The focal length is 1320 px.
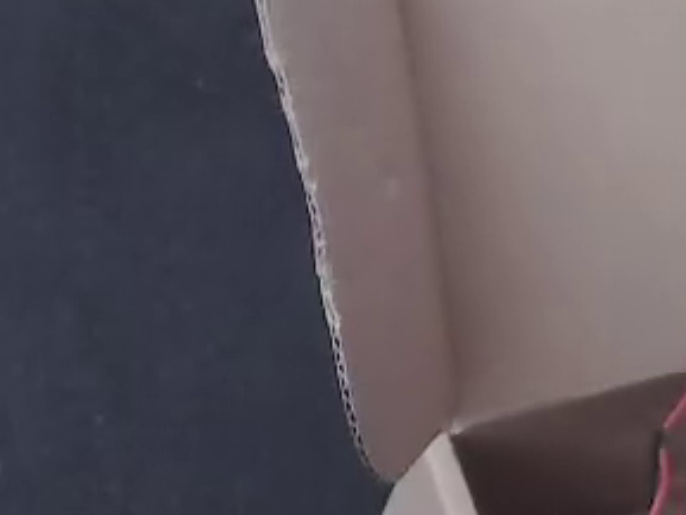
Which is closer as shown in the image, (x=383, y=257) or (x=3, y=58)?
(x=383, y=257)

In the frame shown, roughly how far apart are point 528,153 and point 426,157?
23mm

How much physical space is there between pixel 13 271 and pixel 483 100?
17.0 centimetres

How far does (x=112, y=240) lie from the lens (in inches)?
15.04

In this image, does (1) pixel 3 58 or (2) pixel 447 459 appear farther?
(1) pixel 3 58

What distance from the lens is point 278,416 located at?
1.174 ft

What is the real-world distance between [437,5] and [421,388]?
0.080 meters

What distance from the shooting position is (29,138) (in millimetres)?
398

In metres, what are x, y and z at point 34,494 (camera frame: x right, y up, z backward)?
(-0.081, -0.063, -0.334)

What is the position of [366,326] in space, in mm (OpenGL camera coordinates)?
(3, -10, -191)

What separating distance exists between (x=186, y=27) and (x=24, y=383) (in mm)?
142

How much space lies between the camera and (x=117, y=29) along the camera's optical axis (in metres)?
0.429

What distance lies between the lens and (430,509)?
0.261 meters

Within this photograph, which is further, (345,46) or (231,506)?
(231,506)

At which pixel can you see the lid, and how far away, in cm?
(620, 88), 27.0 cm

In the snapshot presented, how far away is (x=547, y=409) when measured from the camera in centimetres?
26.6

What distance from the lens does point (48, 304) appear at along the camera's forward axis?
1.204ft

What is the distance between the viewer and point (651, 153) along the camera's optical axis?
0.272m
